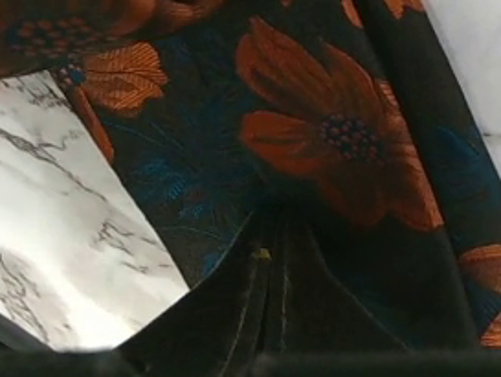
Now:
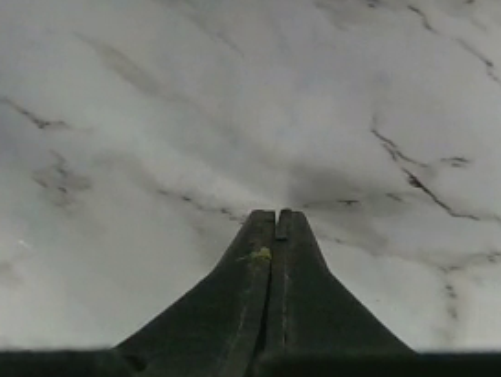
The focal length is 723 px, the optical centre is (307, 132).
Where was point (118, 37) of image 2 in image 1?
out of view
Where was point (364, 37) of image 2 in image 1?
out of view
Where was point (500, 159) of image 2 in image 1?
out of view
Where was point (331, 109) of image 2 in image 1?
out of view
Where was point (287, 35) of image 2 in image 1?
out of view
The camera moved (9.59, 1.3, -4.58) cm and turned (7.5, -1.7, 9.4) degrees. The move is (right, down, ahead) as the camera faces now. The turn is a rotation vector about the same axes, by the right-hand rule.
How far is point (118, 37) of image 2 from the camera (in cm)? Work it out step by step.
In image 1: out of view, so can't triangulate
Depth ≈ 14.9 cm
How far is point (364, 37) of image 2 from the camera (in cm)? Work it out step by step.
In image 1: out of view, so can't triangulate
Depth ≈ 13.4 cm
